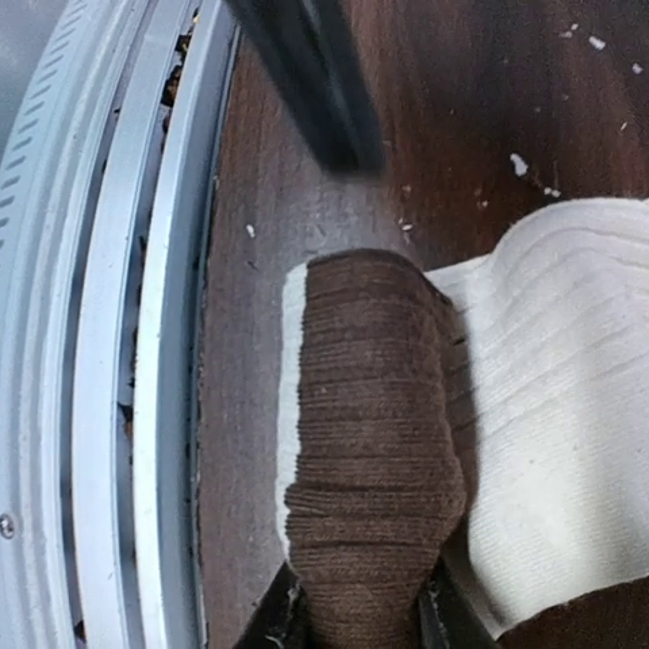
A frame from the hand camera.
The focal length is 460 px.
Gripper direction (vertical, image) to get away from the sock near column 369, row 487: down.
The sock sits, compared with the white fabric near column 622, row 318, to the left in the photo.
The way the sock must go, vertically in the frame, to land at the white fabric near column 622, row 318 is up.
